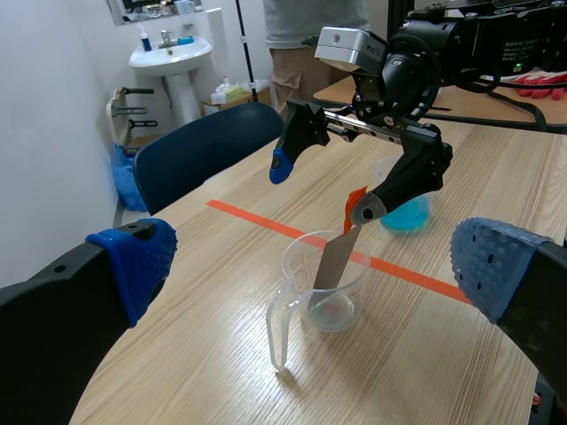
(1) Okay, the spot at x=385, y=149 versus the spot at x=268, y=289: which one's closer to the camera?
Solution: the spot at x=268, y=289
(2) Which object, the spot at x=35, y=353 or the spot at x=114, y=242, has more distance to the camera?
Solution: the spot at x=114, y=242
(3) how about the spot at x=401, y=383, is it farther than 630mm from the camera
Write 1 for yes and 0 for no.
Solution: 0
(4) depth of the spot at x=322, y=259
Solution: 330mm
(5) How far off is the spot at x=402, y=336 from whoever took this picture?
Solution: 377mm
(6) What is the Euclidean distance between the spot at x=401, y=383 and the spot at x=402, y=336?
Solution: 55mm
